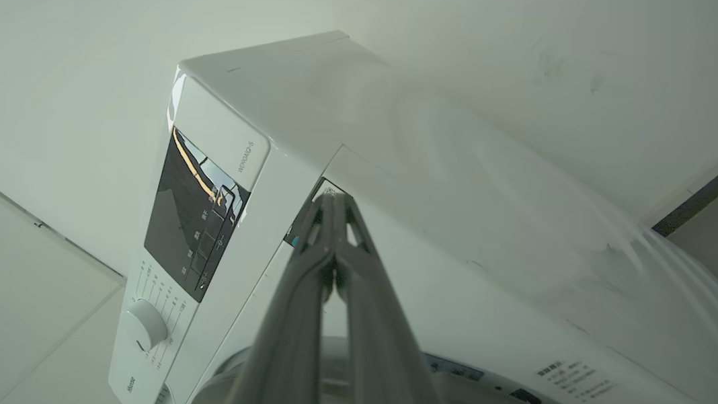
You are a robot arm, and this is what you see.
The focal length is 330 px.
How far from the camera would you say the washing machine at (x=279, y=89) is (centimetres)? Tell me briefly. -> Looks like 29.0 centimeters.
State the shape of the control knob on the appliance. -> Round
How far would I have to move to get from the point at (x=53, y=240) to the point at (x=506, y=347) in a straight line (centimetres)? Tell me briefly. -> 175.7 centimeters or so.
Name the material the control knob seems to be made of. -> Plastic
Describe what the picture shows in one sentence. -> A tilted view shows a white front-loading washing machine with a dark display panel and a control knob, with dark gripper fingers in the foreground.
